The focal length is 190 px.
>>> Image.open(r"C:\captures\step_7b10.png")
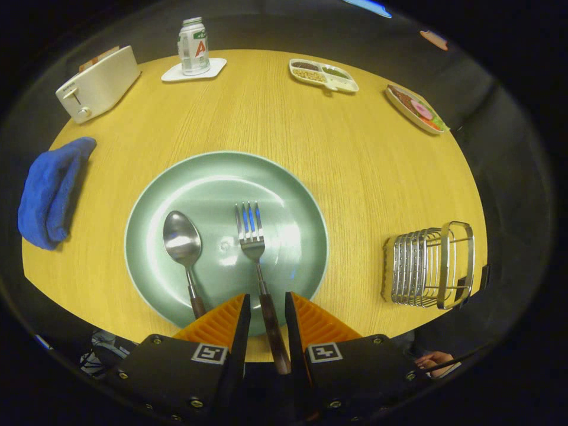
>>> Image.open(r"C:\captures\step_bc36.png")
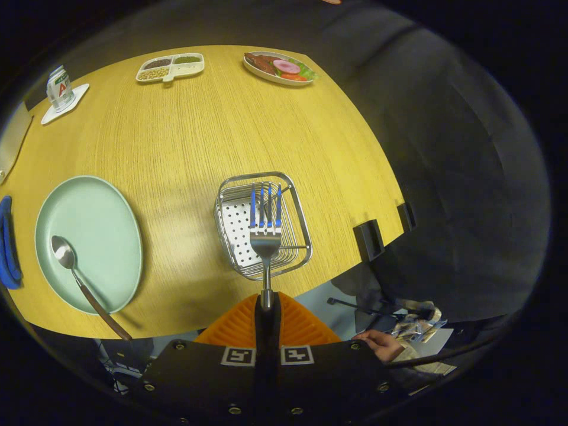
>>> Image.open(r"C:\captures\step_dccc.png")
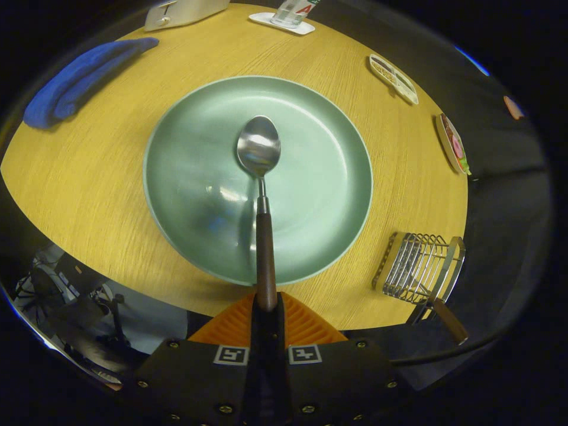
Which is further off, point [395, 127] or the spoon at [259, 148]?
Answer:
point [395, 127]
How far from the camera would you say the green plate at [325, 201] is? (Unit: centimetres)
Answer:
18.5
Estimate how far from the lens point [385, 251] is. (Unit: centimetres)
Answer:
23.7
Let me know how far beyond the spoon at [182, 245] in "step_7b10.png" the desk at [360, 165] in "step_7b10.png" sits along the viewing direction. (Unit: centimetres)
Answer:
10.2
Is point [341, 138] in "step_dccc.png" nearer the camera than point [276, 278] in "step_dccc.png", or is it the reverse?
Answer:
point [276, 278] in "step_dccc.png"
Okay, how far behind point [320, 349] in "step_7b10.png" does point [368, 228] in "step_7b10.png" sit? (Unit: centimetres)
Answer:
16.3
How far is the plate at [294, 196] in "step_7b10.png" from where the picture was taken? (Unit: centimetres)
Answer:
20.0
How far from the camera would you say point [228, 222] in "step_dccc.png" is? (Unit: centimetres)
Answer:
14.9
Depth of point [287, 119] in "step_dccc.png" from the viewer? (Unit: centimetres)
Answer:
16.7
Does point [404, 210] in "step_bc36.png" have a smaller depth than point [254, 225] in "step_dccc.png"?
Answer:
no
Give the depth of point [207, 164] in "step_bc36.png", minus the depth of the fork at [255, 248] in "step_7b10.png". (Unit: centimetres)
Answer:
8.5
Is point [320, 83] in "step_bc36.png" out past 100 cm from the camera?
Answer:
no
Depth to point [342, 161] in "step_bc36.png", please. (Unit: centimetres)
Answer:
39.0
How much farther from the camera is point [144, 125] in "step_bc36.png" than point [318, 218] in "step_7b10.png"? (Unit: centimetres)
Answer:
3.3
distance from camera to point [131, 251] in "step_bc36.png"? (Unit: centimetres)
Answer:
17.6
